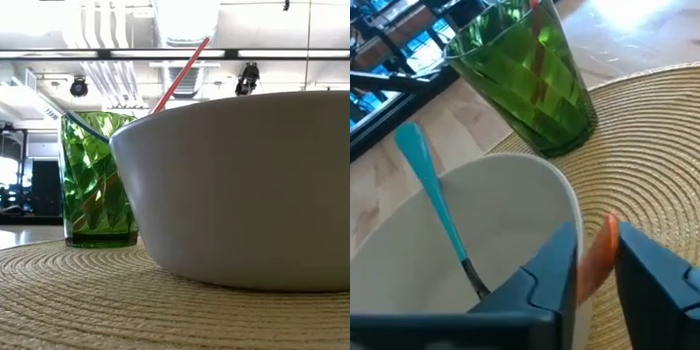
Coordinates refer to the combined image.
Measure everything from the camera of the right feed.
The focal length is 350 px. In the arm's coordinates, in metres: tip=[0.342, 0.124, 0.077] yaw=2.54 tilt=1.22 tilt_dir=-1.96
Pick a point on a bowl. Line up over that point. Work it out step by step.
Bowl: pixel (456, 303)
Going straight down, the gripper lands at: (690, 341)
Offset right in the picture ≈ -0.145 m
Offset up in the picture ≈ 0.049 m
Picture right, in the arm's axes = (cos(yaw), sin(yaw)) = (cos(2.54), sin(2.54)) = (-0.824, 0.566)
Picture up, in the arm's axes = (-sin(yaw), cos(yaw)) = (-0.566, -0.824)
Move = offset right × picture right + offset up × picture up = -0.145 × (-0.824, 0.566) + 0.049 × (-0.566, -0.824) = (0.092, -0.122) m
Target = tip + move = (0.342, 0.124) + (0.092, -0.122) = (0.434, 0.002) m
Distance to move = √(0.092² + (-0.122)²) = 0.153 m
Lined up before the move (within 0.02 m)? 0.153 ≥ 0.02, so no
